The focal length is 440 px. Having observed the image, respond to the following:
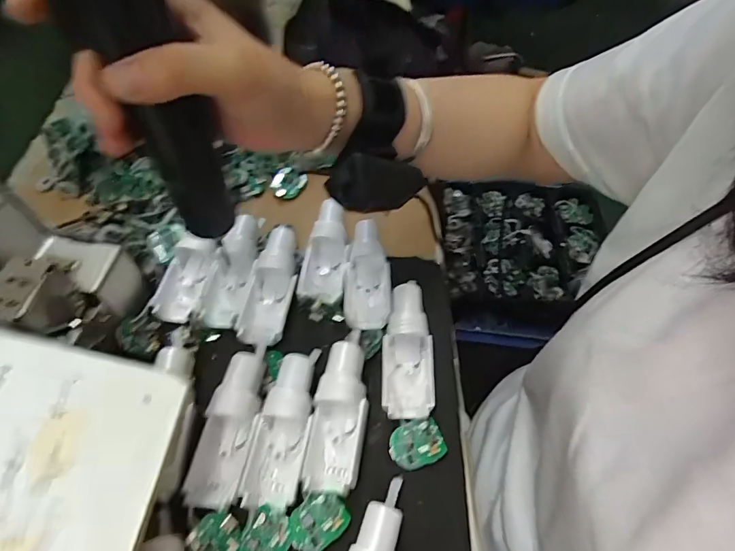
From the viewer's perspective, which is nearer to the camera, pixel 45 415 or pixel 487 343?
pixel 45 415

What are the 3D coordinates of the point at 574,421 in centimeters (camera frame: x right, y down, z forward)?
(10.9, 7.7, 23.3)

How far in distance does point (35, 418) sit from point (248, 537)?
13.8cm

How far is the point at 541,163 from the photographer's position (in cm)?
35.2

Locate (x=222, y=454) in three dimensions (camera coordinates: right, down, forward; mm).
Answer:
(-93, 114, 284)

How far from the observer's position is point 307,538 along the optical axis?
0.269m

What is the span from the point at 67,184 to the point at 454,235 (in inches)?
23.65

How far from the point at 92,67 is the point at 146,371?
0.485ft

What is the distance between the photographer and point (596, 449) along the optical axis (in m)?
0.216

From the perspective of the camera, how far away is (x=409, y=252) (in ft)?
1.302

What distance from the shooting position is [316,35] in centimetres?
53.0

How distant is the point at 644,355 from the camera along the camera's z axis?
0.685 feet

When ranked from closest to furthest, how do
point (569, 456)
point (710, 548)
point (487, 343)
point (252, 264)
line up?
point (710, 548) → point (569, 456) → point (252, 264) → point (487, 343)

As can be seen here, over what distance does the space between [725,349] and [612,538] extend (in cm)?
9.4

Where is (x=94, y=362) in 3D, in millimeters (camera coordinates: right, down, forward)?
(-141, 45, 229)

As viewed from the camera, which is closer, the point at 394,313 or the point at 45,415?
the point at 45,415

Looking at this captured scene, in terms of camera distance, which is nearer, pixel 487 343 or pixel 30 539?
pixel 30 539

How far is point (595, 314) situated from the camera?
245mm

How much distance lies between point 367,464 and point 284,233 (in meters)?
0.184

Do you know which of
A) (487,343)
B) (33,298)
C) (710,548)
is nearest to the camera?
(710,548)

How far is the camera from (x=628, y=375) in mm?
212

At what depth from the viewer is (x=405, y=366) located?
12.60 inches

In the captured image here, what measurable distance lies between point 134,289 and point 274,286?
10.5 centimetres
